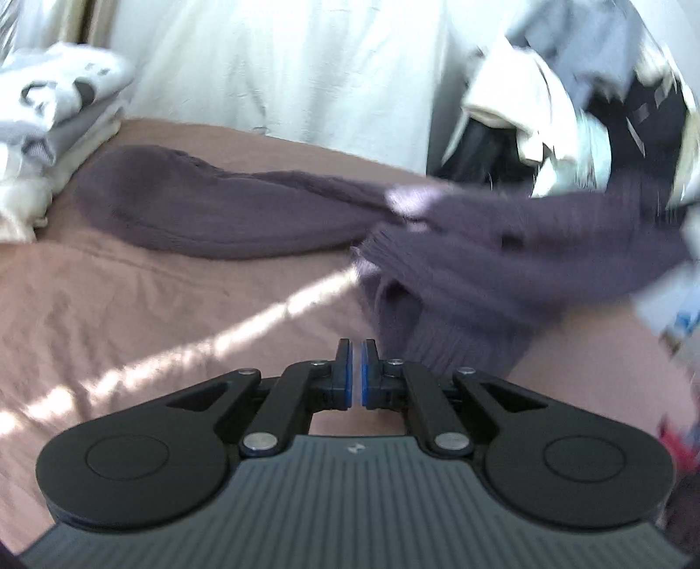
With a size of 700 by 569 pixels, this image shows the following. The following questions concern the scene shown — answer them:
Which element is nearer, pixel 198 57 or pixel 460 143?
pixel 198 57

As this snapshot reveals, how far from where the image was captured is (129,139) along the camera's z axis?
40.5 cm

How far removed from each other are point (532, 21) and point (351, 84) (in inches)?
36.04

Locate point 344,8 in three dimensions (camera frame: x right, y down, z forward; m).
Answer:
(-0.029, -0.675, 0.624)

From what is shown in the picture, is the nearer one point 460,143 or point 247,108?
point 247,108

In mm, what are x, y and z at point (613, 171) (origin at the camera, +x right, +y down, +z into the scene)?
(1144, -459, 1063)

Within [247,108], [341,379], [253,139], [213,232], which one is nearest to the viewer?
[341,379]

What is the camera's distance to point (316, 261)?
0.323 m

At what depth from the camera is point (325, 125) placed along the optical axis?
76.7cm

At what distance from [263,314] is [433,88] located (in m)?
0.817

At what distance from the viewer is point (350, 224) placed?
307mm

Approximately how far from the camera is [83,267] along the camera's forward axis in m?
0.201

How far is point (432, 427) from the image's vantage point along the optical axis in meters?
0.065

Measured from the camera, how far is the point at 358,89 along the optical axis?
2.435 feet

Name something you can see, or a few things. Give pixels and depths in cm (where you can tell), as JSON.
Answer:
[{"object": "pinkish-brown bed sheet", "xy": [131, 307], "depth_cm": 19.9}, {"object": "cream wall", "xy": [285, 66], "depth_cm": 65.0}, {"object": "dark purple knitted sweater", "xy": [219, 215]}]

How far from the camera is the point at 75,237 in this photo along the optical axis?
0.219 m

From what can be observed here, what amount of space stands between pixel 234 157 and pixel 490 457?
1.697ft

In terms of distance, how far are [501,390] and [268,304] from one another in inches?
8.15
